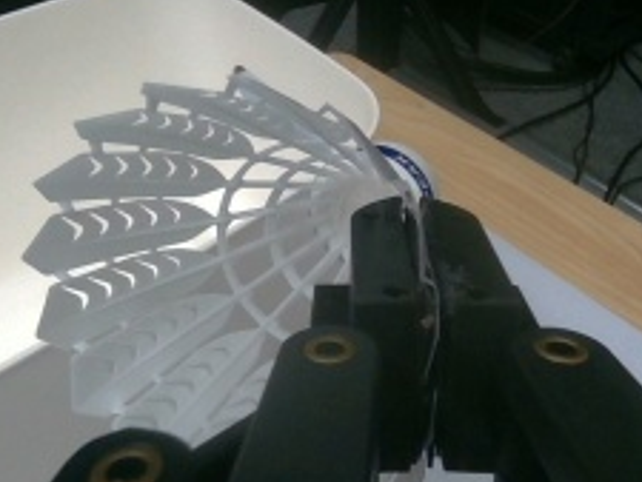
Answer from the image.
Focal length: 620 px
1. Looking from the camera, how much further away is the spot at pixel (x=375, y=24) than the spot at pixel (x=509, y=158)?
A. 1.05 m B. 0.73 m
A.
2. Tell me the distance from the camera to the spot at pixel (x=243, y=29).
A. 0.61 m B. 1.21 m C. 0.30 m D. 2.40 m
C.
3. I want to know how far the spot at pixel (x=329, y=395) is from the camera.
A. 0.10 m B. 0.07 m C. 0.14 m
B.
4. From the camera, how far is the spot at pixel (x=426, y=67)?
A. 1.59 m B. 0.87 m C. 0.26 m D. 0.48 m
A.
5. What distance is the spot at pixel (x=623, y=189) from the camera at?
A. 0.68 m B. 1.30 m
B.
